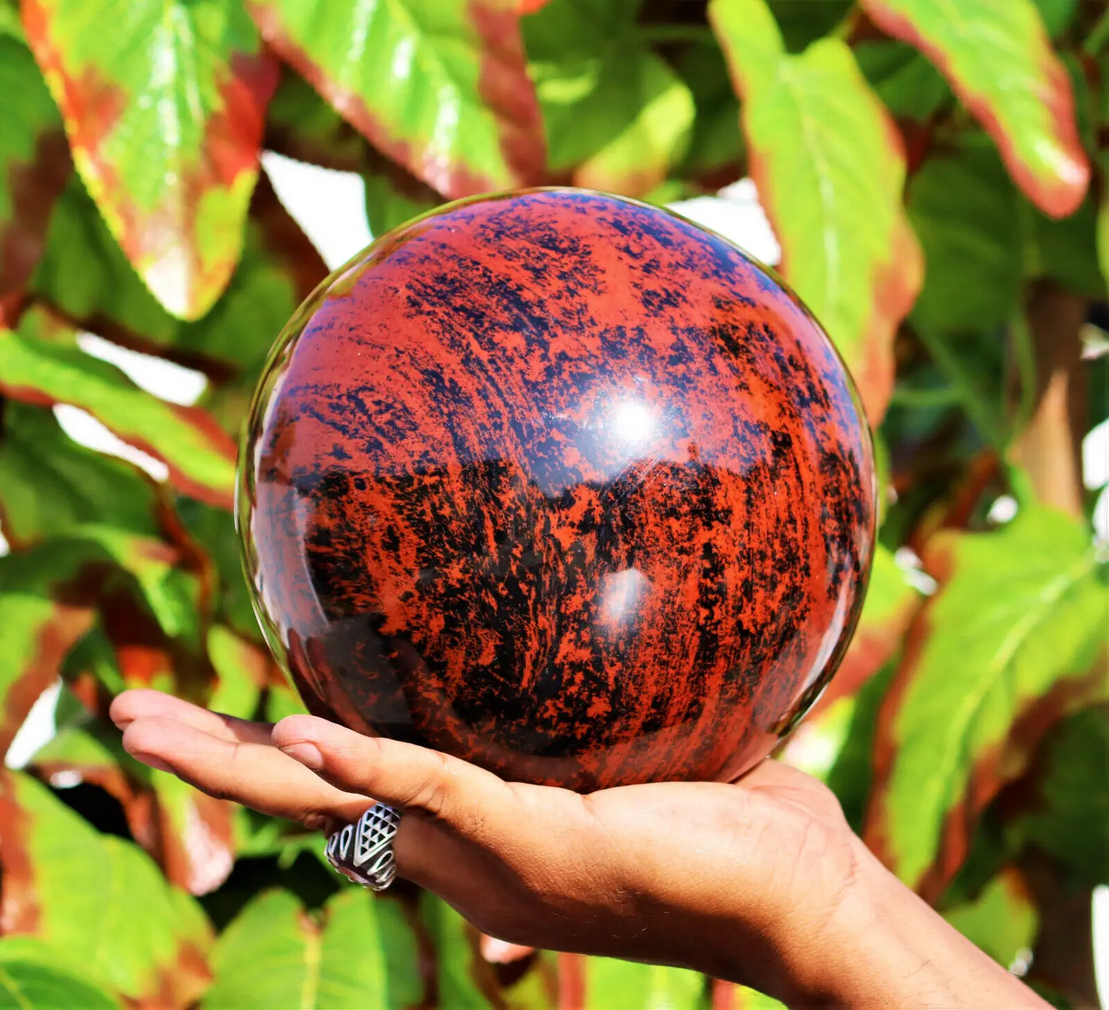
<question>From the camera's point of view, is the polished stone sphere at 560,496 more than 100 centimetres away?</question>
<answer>Nope</answer>
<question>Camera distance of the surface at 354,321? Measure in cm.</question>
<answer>49.9</answer>
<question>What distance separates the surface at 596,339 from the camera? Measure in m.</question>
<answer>0.485</answer>
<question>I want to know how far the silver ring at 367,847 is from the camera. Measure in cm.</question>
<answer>50.5</answer>
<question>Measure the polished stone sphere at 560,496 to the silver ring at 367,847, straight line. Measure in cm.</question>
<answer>10.6</answer>
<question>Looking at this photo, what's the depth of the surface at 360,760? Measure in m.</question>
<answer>0.446</answer>
